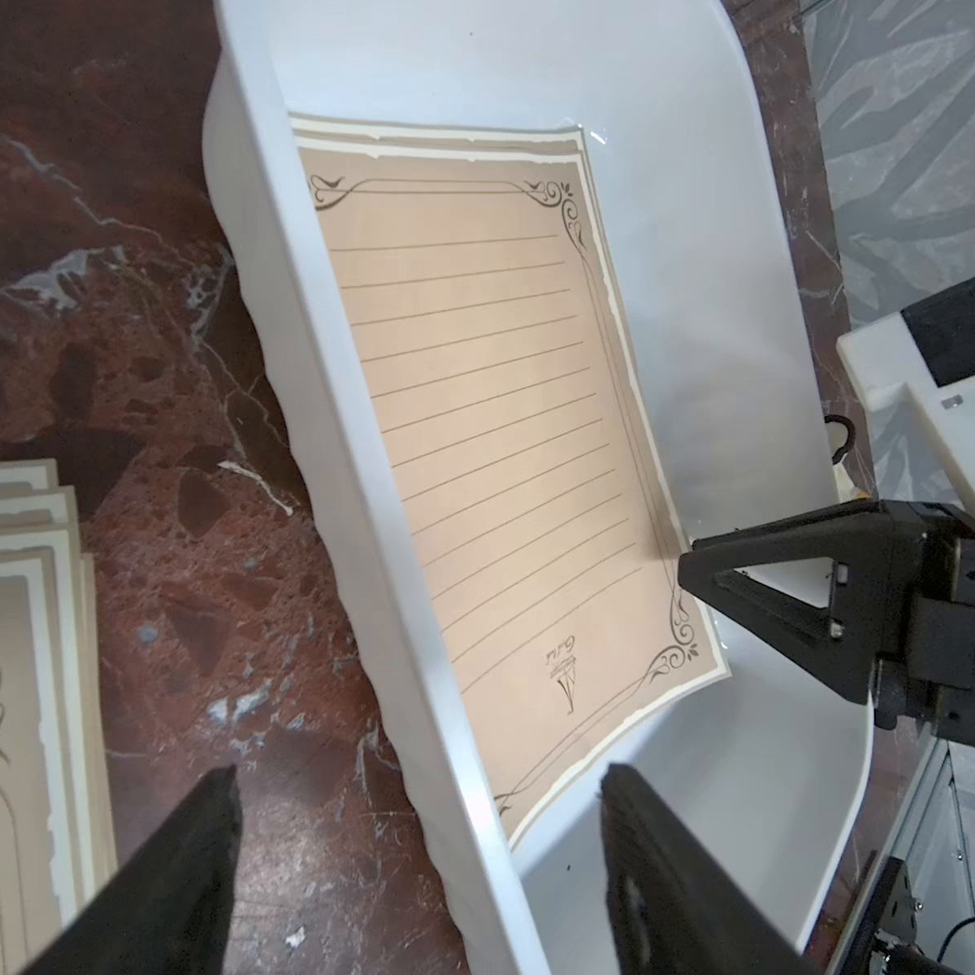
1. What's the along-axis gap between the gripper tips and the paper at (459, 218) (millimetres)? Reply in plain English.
The approach-axis offset between the TCP and the paper at (459, 218) is 182 millimetres.
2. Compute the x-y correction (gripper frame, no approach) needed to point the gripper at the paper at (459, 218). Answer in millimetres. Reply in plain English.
The alignment correction needed for the paper at (459, 218) in the gripper's own frame is 16 millimetres to the right and 78 millimetres up.
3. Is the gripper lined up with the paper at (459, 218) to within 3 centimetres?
no
